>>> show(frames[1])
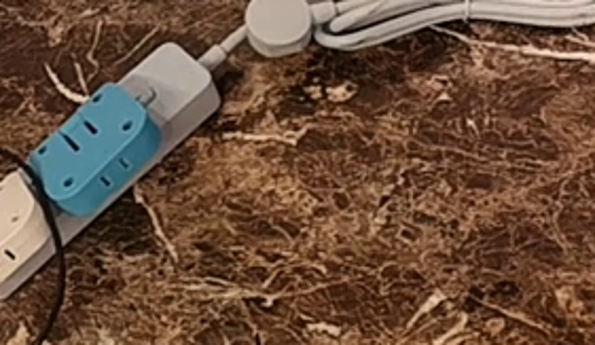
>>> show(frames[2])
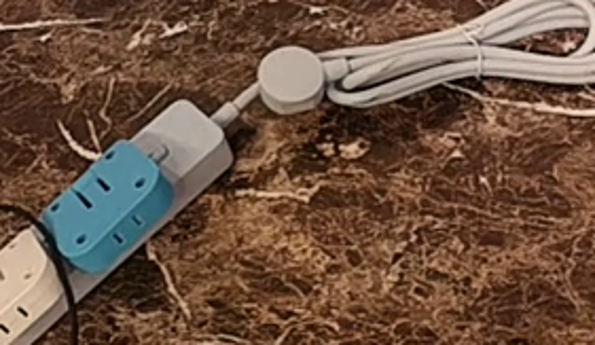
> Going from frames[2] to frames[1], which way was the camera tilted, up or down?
Down
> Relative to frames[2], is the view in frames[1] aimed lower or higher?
Lower
